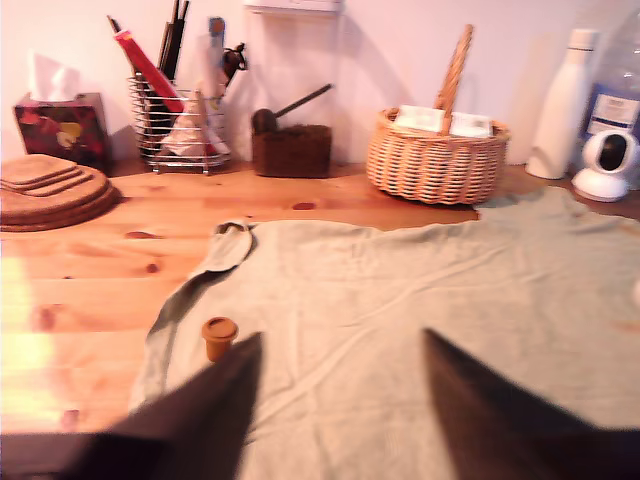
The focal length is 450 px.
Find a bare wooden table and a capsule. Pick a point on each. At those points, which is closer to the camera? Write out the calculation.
Bare wooden table: at (91, 290), depth ≈ 47.8 cm
Capsule: at (218, 339), depth ≈ 38.0 cm
Depths: 38.0 < 47.8
Answer: capsule
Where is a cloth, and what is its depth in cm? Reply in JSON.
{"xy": [400, 290], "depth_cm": 50.7}
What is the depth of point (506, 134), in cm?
69.6
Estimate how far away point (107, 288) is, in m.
0.483
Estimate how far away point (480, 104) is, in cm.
85.7
